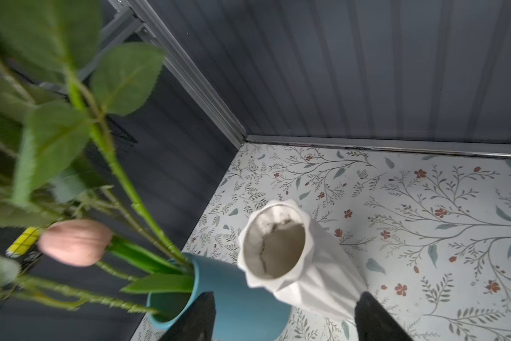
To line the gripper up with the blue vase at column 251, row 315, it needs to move 4.2 cm to the left.
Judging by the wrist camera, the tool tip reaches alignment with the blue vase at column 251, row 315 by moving down.
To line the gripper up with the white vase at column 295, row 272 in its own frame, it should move 0.9 cm to the right and 3.4 cm down.
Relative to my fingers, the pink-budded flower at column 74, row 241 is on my left.
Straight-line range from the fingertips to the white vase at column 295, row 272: 5.9 cm.
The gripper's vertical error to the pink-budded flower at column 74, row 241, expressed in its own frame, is 2.6 cm down.
